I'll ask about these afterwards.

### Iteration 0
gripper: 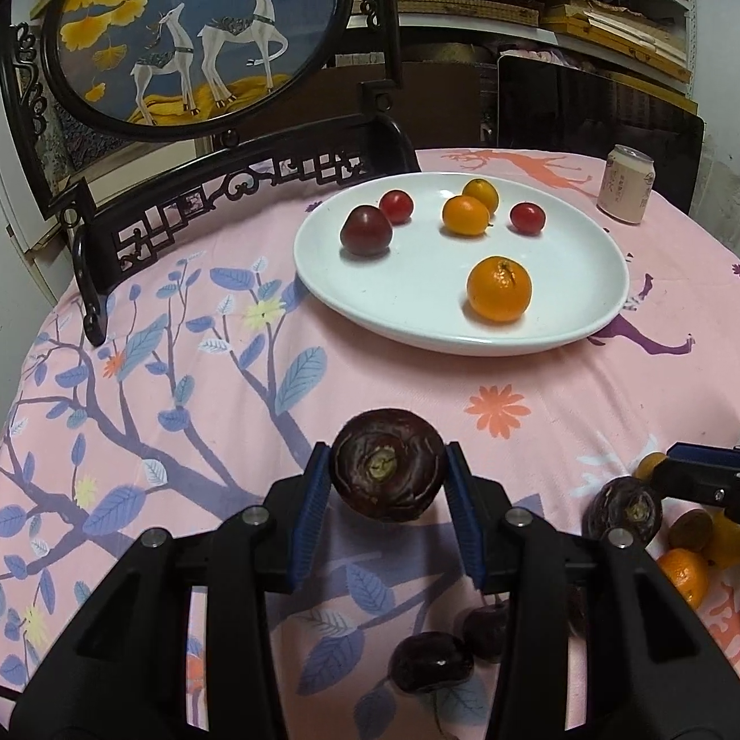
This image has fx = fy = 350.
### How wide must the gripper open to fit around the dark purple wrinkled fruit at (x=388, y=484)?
Somewhere near 4 cm.


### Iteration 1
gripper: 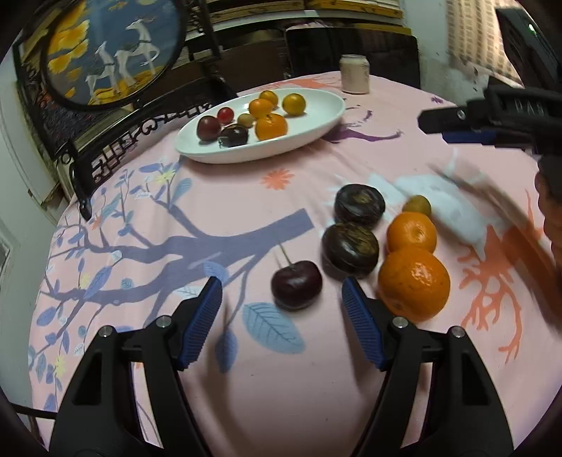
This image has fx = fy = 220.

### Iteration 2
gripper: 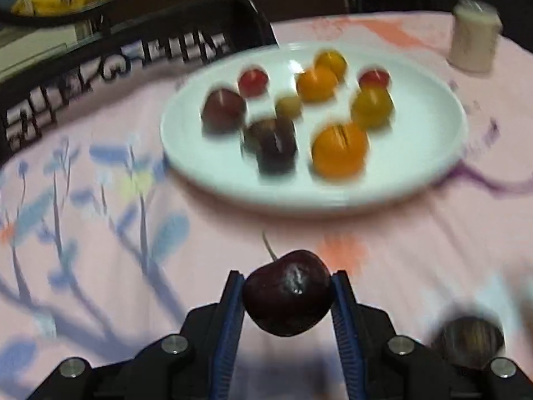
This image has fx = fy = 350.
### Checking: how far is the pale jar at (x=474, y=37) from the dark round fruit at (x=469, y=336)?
Somewhere around 37 cm.

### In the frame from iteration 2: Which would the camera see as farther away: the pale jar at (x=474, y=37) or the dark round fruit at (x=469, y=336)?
My answer is the pale jar.

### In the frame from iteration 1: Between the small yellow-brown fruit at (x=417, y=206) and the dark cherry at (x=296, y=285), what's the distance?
Straight line: 11 cm.

